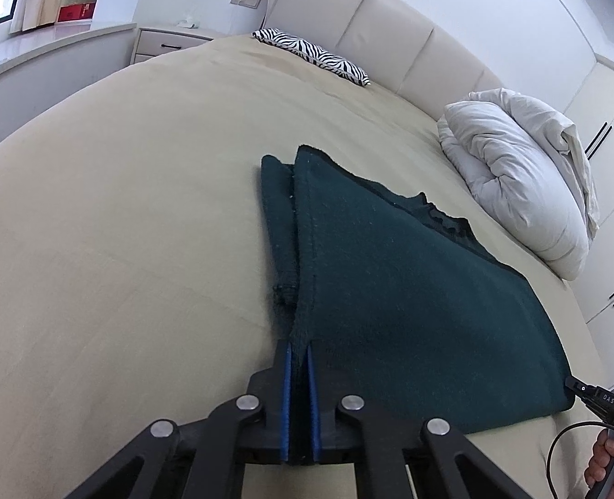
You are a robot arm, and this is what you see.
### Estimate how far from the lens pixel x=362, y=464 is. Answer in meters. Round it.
Roughly 0.05 meters from the viewpoint.

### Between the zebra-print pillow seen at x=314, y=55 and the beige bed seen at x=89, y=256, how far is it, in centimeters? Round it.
The distance is about 134 centimeters.

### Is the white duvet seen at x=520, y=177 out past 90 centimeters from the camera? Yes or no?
no

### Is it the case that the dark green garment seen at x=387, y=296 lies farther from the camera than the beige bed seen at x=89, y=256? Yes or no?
yes

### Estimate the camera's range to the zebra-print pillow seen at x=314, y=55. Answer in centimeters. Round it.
The camera is 109 centimeters from the zebra-print pillow seen at x=314, y=55.

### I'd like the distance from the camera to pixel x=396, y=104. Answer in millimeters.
The depth is 1200 millimeters.

